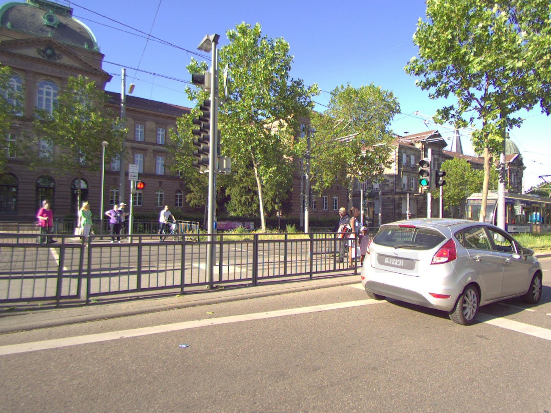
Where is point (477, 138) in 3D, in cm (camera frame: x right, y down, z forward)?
(856, -279, 1441)

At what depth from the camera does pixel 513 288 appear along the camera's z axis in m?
5.73

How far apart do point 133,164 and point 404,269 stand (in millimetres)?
54622

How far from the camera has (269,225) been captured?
34.4 m

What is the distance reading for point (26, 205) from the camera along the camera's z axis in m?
39.1

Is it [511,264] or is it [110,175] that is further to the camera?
[110,175]

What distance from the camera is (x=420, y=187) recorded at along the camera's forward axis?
33.5ft

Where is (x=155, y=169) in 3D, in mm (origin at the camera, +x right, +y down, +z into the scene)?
(-19502, -5780, 55026)

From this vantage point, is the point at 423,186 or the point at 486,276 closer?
the point at 486,276

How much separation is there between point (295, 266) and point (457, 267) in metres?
4.76

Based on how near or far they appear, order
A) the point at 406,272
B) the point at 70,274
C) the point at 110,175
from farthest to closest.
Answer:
the point at 110,175 > the point at 70,274 > the point at 406,272

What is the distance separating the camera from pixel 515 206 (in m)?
29.3

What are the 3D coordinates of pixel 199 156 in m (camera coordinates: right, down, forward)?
(-1.92, -1.22, 8.60)

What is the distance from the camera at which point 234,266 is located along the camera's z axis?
28.9ft

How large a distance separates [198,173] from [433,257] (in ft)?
19.6

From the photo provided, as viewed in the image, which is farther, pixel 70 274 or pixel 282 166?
pixel 282 166

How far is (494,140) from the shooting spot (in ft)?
46.3

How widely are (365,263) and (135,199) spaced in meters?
50.1

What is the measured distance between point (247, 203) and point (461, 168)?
42709 mm

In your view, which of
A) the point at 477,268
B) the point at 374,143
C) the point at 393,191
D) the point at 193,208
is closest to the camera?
the point at 477,268

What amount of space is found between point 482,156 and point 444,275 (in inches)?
469

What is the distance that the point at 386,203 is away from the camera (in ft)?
216

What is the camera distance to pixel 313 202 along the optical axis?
2040 inches
